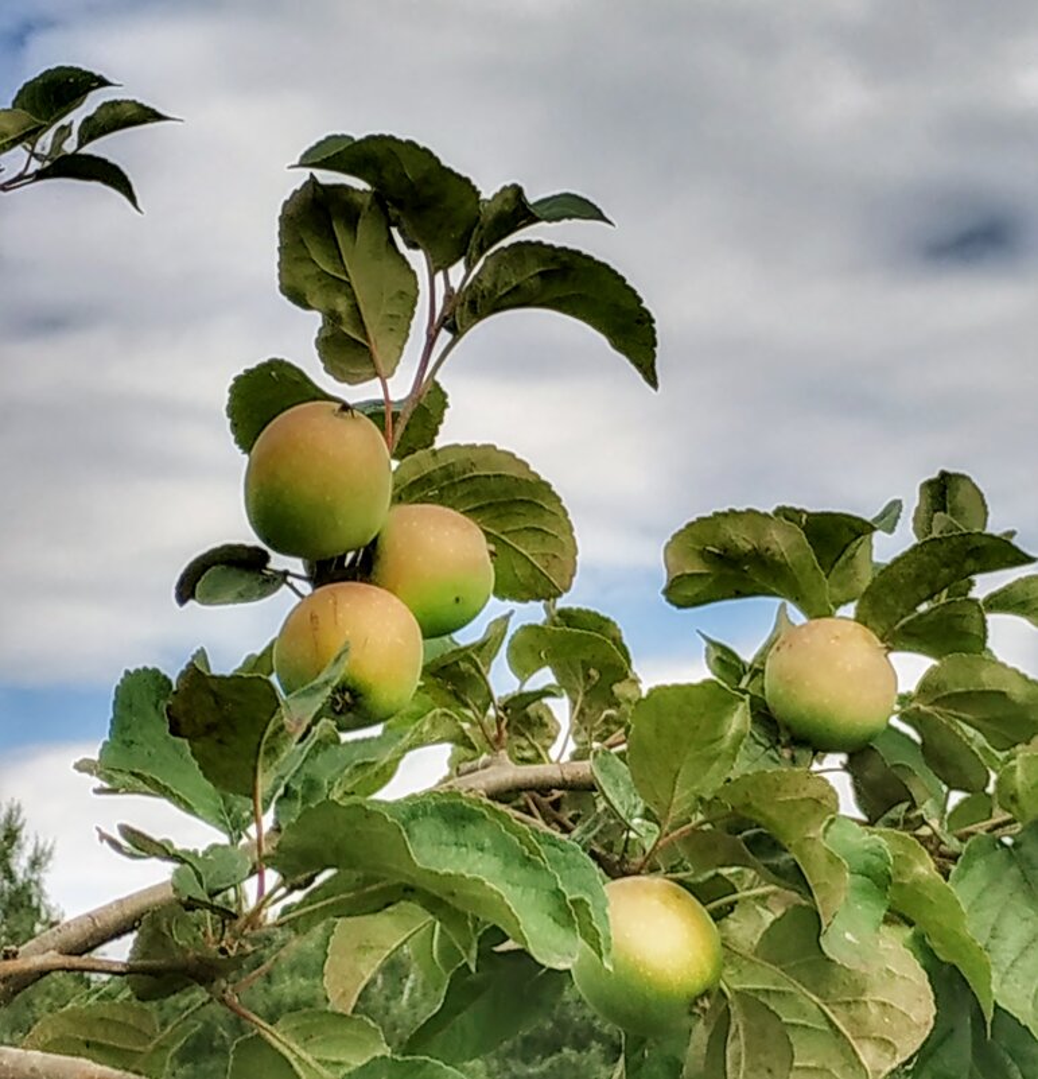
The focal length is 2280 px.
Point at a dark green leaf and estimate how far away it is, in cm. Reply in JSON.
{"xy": [563, 295], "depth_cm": 96.6}
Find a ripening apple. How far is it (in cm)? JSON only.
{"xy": [318, 481], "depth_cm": 89.5}
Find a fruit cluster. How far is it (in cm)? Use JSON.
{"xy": [385, 585], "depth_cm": 93.1}
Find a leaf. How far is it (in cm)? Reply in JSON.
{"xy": [443, 862], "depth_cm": 75.1}
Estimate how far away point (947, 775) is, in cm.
105.0
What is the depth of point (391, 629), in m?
0.890
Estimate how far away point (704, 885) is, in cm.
93.2
